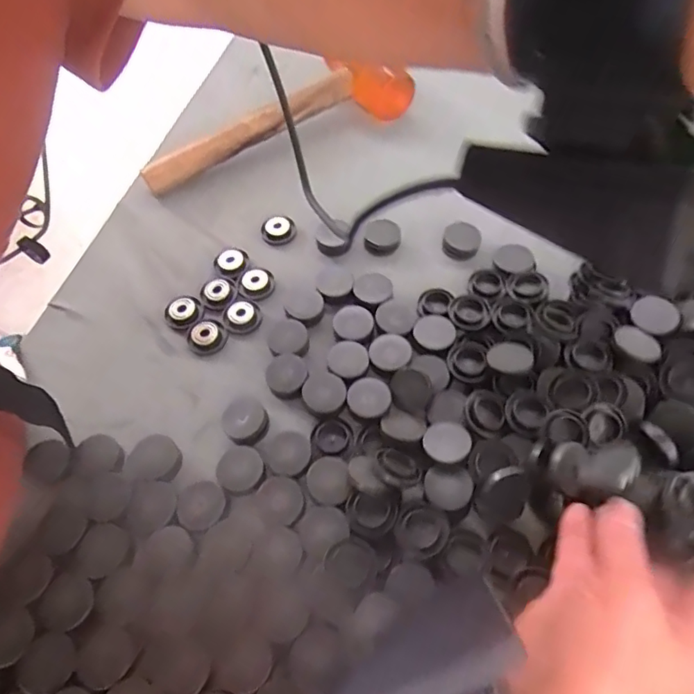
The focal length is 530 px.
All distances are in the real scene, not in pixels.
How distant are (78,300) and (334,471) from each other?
0.283 meters

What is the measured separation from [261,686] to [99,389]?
0.808 feet

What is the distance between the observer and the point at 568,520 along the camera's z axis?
0.292 meters

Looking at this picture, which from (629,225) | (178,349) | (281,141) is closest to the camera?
(629,225)

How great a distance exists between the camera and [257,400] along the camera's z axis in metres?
0.403

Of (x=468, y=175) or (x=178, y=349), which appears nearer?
(x=468, y=175)

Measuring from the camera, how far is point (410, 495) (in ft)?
1.204

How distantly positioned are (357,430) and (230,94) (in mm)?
413

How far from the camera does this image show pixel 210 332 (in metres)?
0.437

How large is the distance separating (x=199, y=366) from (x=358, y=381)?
13.3 centimetres

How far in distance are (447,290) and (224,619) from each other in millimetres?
297

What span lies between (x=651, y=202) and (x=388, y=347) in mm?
298

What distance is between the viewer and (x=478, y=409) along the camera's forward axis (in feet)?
1.241

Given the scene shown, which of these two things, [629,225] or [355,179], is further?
[355,179]

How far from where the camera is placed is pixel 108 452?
0.388 m

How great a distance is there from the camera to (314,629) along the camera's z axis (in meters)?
0.319

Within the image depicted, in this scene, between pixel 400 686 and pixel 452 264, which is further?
pixel 452 264

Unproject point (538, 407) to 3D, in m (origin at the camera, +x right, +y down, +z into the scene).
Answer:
(0.135, 0.042, 0.372)

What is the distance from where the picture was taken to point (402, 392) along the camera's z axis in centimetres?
40.0

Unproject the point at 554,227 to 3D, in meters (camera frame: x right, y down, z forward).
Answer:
(0.058, -0.033, 0.147)

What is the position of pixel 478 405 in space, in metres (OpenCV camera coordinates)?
(0.095, 0.042, 0.379)

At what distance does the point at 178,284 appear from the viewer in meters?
0.471

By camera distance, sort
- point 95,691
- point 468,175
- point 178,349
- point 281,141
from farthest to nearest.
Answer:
point 281,141 > point 178,349 > point 95,691 > point 468,175
